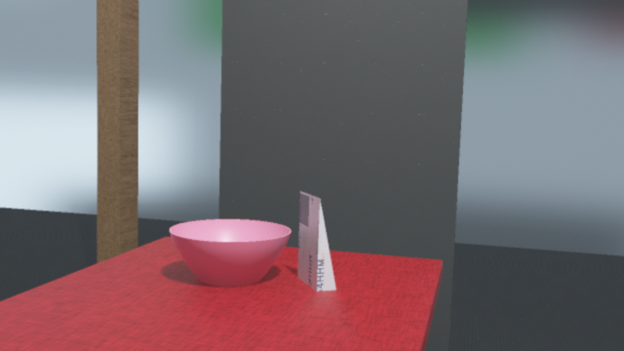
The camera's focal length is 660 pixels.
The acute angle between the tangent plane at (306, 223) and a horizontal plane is 90 deg.
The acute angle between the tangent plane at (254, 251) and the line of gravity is 23 deg.
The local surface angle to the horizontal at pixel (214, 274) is 54 deg.
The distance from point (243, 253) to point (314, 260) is 101 mm.
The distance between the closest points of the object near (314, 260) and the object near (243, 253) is 13 mm.
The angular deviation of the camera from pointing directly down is 84 deg.
